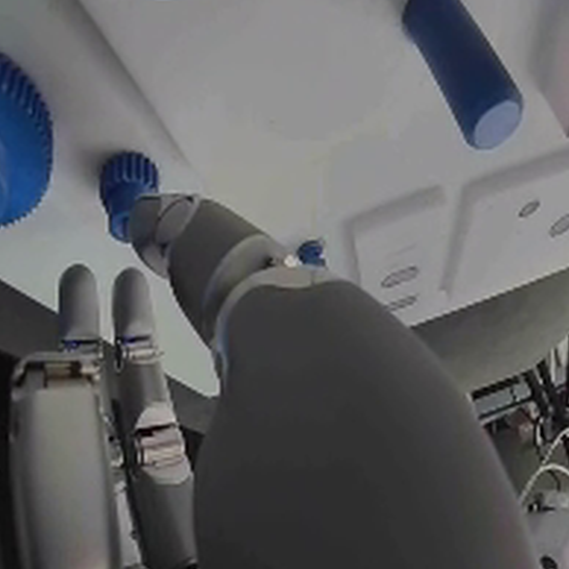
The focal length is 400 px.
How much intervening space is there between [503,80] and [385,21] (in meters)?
0.036

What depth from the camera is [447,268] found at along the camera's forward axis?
25.8 cm

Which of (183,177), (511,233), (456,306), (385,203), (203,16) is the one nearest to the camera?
(203,16)

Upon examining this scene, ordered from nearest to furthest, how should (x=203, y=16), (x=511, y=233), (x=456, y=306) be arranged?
1. (x=203, y=16)
2. (x=511, y=233)
3. (x=456, y=306)

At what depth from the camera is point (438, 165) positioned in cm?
17.6

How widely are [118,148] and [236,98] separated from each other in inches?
1.74

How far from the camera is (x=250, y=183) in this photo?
0.149 m

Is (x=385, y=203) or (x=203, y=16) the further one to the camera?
(x=385, y=203)

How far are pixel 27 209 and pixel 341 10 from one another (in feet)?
0.366

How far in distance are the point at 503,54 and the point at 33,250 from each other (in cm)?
19.9

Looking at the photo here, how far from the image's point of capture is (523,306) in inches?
15.37

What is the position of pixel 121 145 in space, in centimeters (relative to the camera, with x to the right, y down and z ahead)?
(-5.4, -3.9, 12.4)

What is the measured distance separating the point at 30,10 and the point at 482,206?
0.206 m

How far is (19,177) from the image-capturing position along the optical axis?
0.106 metres

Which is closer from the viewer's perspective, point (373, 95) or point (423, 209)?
point (373, 95)

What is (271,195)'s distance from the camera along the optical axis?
0.528 feet

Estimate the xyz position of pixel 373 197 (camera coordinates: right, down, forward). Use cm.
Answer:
(4.2, -3.3, 18.4)

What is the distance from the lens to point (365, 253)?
20.9cm

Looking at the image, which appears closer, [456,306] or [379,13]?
[379,13]

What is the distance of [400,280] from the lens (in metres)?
0.244

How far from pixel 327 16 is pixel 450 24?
31 millimetres

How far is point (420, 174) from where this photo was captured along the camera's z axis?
0.178 m

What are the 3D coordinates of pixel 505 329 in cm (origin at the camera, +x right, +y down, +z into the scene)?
(26.9, 3.7, 44.2)
